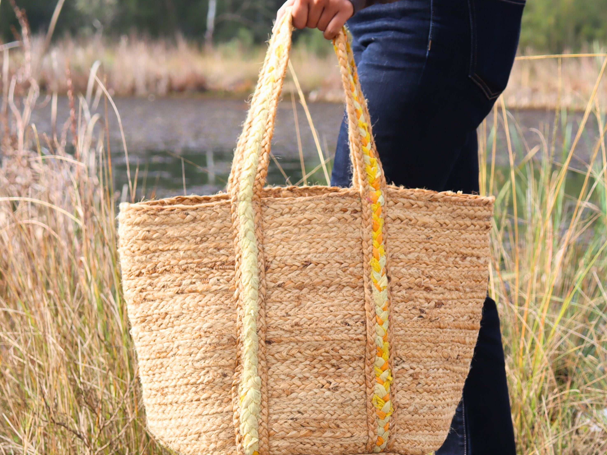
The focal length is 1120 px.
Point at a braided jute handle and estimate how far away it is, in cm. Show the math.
Pixel: (249, 236)
Endpoints: (263, 452), (289, 13)
Span in the image = sqrt((289 - 263)^2 + (452 - 13)^2) = 440 px
Actual span ≈ 53.2 cm
Depth = focal length * actual span / span in the image = 1120 * 53.2 / 440 = 135.4 cm
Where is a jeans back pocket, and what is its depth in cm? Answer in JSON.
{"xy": [493, 38], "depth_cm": 156.2}
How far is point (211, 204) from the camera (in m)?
1.32
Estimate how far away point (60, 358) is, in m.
1.84
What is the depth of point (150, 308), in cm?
135.8
